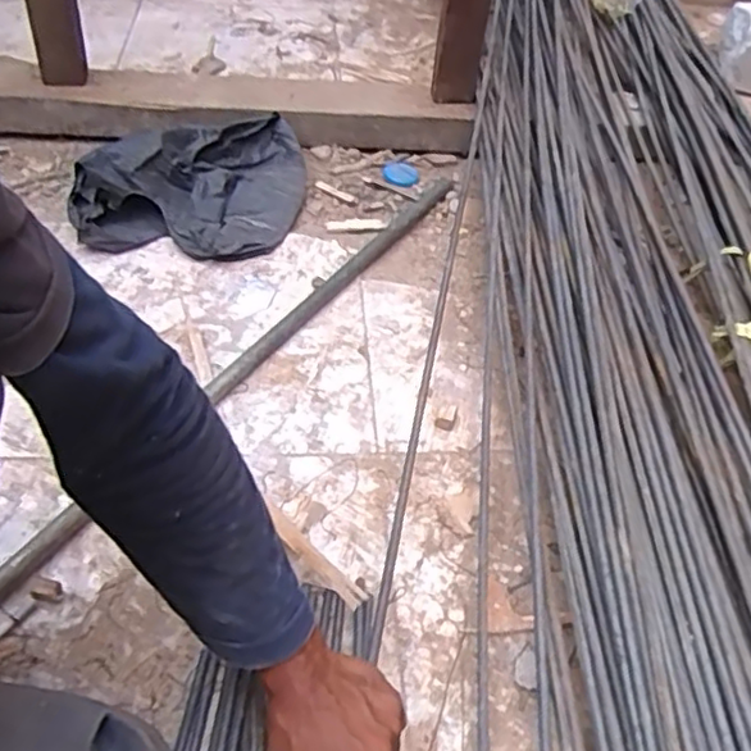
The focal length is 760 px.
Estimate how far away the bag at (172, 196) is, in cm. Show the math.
Edge pixels: (67, 212), (307, 179)
Actual size ≈ 33.4 cm
Size in the image = √((307 - 67)² + (212 - 179)²) = 242 px
Distance from the camera = focal length · actual size / size in the image = 760 · 33.4 / 242 = 104.9 cm
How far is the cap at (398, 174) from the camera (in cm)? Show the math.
Edge pixels: (381, 171), (419, 177)
Actual size ≈ 6.0 cm
Size in the image = √((419 - 381)² + (177 - 171)²) = 38 px
Distance from the camera = focal length · actual size / size in the image = 760 · 6.0 / 38 = 120.0 cm
